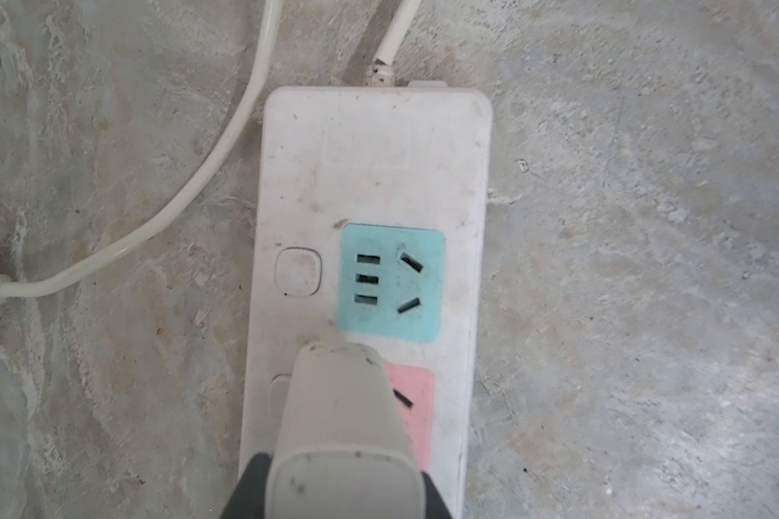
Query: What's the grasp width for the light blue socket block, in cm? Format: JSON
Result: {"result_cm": 3.4}
